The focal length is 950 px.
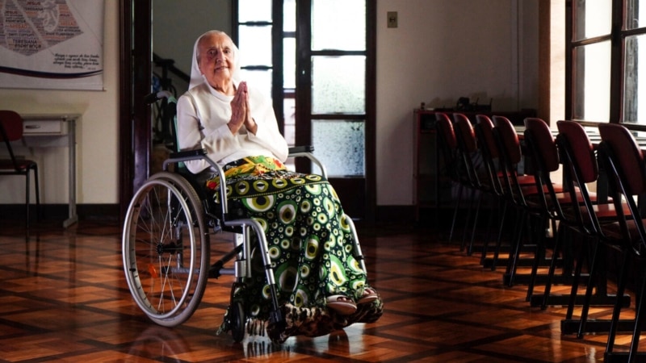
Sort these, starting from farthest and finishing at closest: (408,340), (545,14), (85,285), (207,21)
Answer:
1. (207,21)
2. (545,14)
3. (85,285)
4. (408,340)

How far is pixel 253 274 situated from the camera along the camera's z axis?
3473 millimetres

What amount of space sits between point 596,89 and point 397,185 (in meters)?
1.95

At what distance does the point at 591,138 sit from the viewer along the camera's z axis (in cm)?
437

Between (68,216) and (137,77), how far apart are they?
4.00 feet

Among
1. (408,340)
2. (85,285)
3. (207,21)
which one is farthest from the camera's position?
(207,21)

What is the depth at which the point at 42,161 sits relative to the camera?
732cm

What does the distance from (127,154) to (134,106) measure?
375mm

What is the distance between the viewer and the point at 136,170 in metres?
7.33

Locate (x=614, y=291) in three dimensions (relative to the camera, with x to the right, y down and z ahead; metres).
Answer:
(1.37, 0.52, 4.47)

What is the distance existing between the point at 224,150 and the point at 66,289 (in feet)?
4.17

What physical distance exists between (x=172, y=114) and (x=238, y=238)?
635 mm

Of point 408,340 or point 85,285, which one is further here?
point 85,285

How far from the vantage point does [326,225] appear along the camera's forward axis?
11.1 ft

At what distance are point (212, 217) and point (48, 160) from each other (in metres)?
4.16

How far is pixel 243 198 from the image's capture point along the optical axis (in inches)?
136

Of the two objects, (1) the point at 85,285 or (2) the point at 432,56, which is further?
(2) the point at 432,56

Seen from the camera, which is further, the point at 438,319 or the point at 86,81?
the point at 86,81

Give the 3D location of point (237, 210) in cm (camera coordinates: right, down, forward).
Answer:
(-31, 11, 347)

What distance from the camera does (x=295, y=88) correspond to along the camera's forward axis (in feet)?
24.0

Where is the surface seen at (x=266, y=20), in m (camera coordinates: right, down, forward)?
(-0.63, -1.80, 10.62)

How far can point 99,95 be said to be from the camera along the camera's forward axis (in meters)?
7.30

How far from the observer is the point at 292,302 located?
334 centimetres
